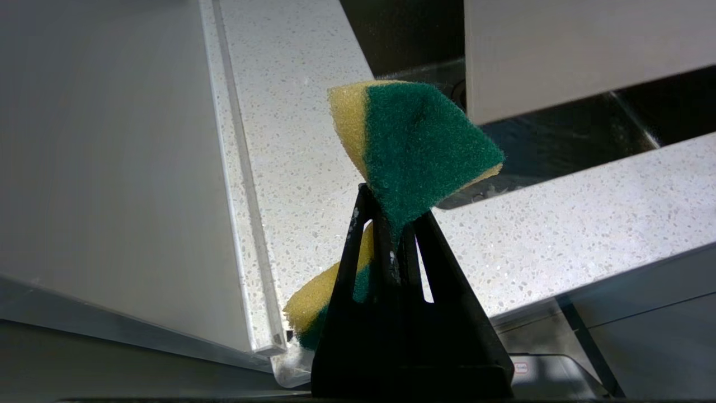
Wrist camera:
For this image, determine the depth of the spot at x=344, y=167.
36 centimeters
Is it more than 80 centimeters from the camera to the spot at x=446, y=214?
no
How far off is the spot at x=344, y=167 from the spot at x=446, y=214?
11 centimeters
